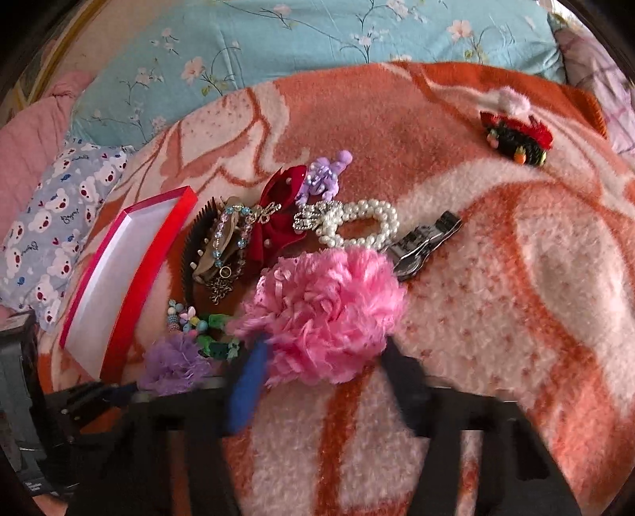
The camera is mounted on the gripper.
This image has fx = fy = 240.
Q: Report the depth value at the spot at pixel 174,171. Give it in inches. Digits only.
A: 15.2
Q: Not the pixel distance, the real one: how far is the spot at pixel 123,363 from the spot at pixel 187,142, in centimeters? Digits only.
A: 45.1
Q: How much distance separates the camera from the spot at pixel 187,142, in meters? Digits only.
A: 0.417
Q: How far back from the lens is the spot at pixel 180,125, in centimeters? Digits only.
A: 41.8
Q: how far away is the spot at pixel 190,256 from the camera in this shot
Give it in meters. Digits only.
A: 0.231
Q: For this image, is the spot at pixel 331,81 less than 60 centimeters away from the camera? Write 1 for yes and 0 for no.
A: 1
